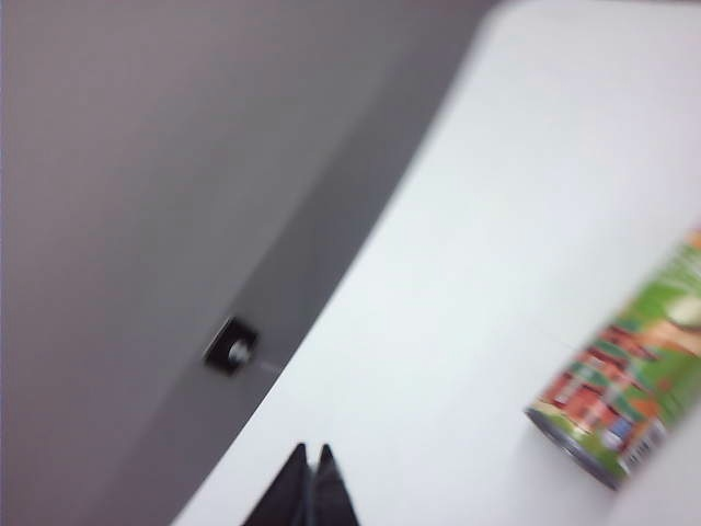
What's the distance from my viewpoint to the surface at (301, 328), in inches? Answer in a sentence. It's 41.4 inches away.
What depth would a depth sensor at the camera report for the surface at (502, 355), in inches? Tell me briefly. Approximately 15.5 inches.
Length of the straight line joining the surface at (431, 210) and the surface at (18, 354), in inches? Tell me briefly. 20.9 inches or so.
Which is closer: the surface at (431, 210), the surface at (18, 354)? Answer in a sentence. The surface at (431, 210) is nearer.
What is the Euclidean distance between the surface at (502, 355) and the surface at (342, 228), in inches? Tell me briefly. Around 26.6 inches.
Estimate the camera's range to the surface at (624, 290). [inches] Tell me briefly. Estimated at 15.1 inches.
